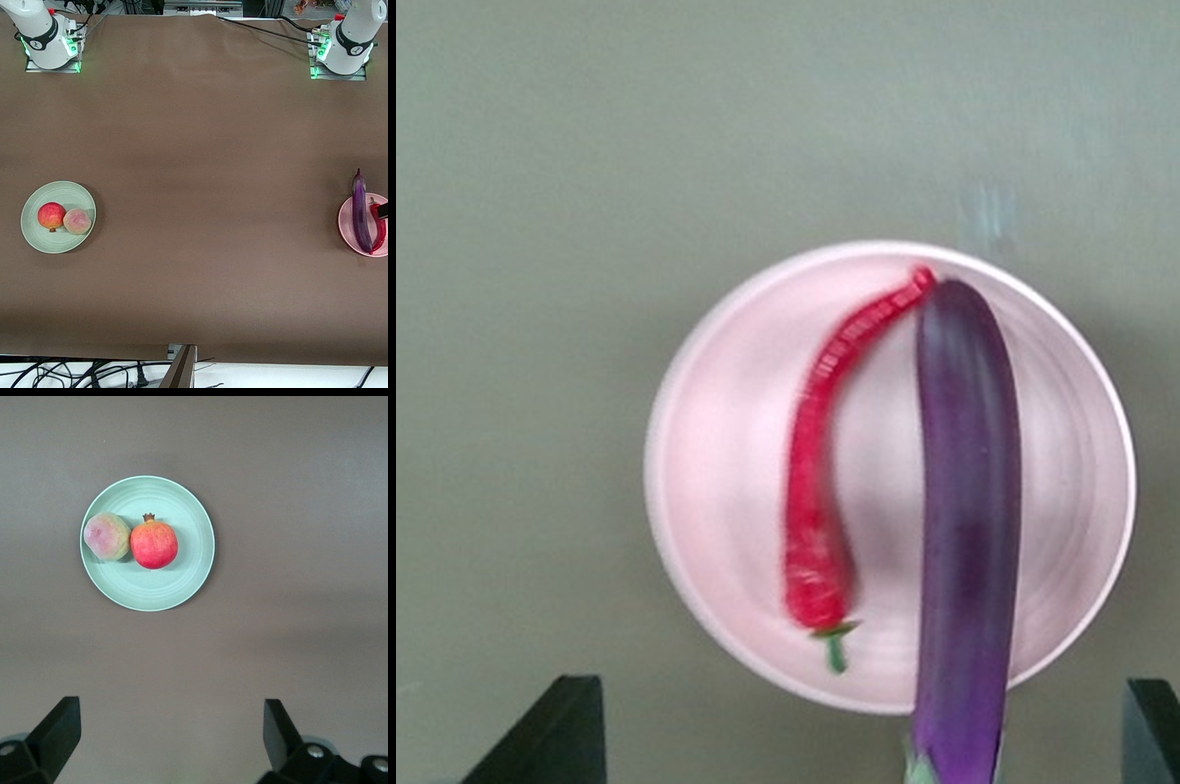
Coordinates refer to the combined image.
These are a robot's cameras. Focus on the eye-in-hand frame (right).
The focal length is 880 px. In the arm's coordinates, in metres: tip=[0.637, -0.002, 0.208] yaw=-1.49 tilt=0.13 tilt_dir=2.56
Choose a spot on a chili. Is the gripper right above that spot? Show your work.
Chili: at (814, 481)
Where the gripper would land: (928, 457)
Offset right in the picture ≈ -0.053 m
Offset up in the picture ≈ -0.027 m
Picture right, in the arm's axes = (cos(yaw), sin(yaw)) = (cos(-1.49), sin(-1.49)) = (0.081, -0.997)
Picture up, in the arm's axes = (-sin(yaw), cos(yaw)) = (0.997, 0.081)
Move = offset right · picture right + offset up · picture up = -0.053 · (0.081, -0.997) + (-0.027) · (0.997, 0.081) = (-0.031, 0.051) m
New position = tip + move = (0.637, -0.002) + (-0.031, 0.051) = (0.606, 0.049) m
Distance to move = √((-0.031)² + 0.051²) = 0.060 m
Lined up (within 0.02 m)? 0.060 ≥ 0.02, so no
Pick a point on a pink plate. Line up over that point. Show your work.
Pink plate: at (725, 473)
Where the gripper would land: (928, 457)
Offset right in the picture ≈ -0.091 m
Offset up in the picture ≈ -0.023 m
Picture right, in the arm's axes = (cos(yaw), sin(yaw)) = (cos(-1.49), sin(-1.49)) = (0.081, -0.997)
Picture up, in the arm's axes = (-sin(yaw), cos(yaw)) = (0.997, 0.081)
Move = offset right · picture right + offset up · picture up = -0.091 · (0.081, -0.997) + (-0.023) · (0.997, 0.081) = (-0.030, 0.089) m
New position = tip + move = (0.637, -0.002) + (-0.030, 0.089) = (0.607, 0.087) m
Distance to move = √((-0.030)² + 0.089²) = 0.094 m
Lined up before the move (within 0.02 m)? 0.094 ≥ 0.02, so no
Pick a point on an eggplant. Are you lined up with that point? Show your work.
Eggplant: at (965, 536)
Where the gripper would land: (928, 457)
Offset right in the picture ≈ 0.014 m
Offset up in the picture ≈ -0.027 m
Picture right, in the arm's axes = (cos(yaw), sin(yaw)) = (cos(-1.49), sin(-1.49)) = (0.081, -0.997)
Picture up, in the arm's axes = (-sin(yaw), cos(yaw)) = (0.997, 0.081)
Move = offset right · picture right + offset up · picture up = 0.014 · (0.081, -0.997) + (-0.027) · (0.997, 0.081) = (-0.026, -0.016) m
New position = tip + move = (0.637, -0.002) + (-0.026, -0.016) = (0.611, -0.018) m
Distance to move = √((-0.026)² + (-0.016)²) = 0.031 m
Lined up (within 0.02 m)? 0.031 ≥ 0.02, so no
